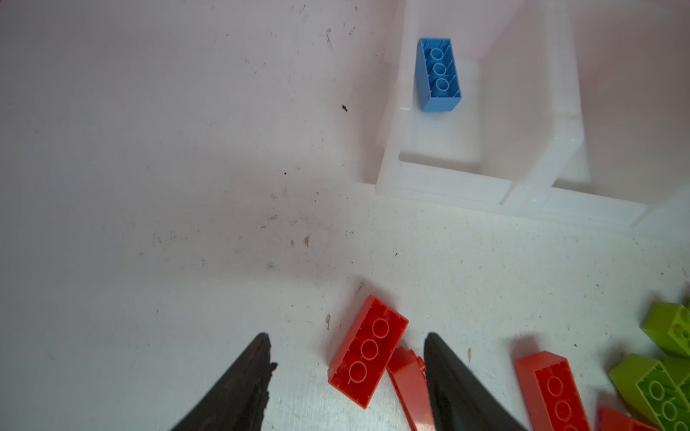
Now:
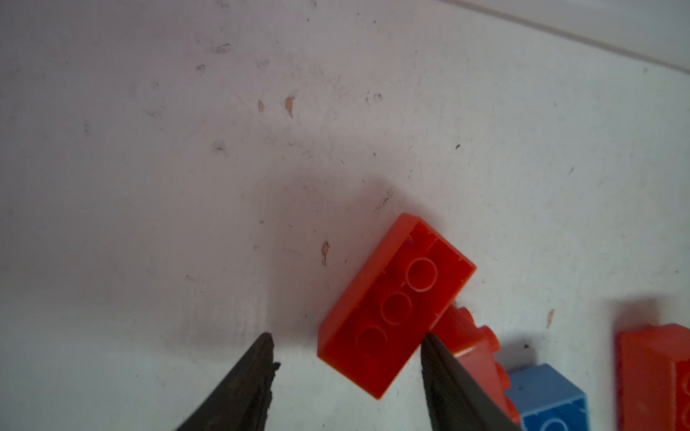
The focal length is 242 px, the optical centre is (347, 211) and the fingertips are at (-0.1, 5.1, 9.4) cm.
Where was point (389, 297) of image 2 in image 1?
[364, 343]
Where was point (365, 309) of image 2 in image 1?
[352, 351]
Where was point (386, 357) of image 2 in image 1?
[366, 381]
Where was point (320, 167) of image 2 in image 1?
[323, 272]
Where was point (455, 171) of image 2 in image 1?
[396, 267]
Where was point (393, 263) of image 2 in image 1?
[364, 323]
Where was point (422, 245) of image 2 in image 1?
[379, 311]
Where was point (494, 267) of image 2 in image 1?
[428, 322]
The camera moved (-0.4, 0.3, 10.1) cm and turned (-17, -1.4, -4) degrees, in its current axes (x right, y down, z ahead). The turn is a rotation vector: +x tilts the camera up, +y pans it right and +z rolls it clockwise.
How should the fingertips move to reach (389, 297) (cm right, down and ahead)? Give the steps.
Same point in image 1: (364, 343)
Lens distortion: small, but non-square pixels can throw off triangulation
Depth ≈ 10.1 cm
Right of the camera ≈ 1.7 cm
Down from the camera ≈ 3.4 cm
Offset = (right, down, depth) − fingertips = (1.7, 3.4, 10.1) − (-0.1, 5.1, 9.4) = (1.8, -1.7, 0.7) cm
Would closing now pinch that exact spot? maybe
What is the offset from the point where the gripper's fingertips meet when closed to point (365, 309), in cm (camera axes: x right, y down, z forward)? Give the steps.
Same point in image 1: (352, 351)
Lens distortion: small, but non-square pixels can throw off triangulation
Depth ≈ 10.0 cm
Right of the camera ≈ 0.8 cm
Down from the camera ≈ 3.8 cm
Offset = (right, down, depth) − fingertips = (0.8, 3.8, 10.0) − (-0.1, 5.1, 9.4) = (0.9, -1.3, 0.6) cm
Would closing now pinch that exact spot? maybe
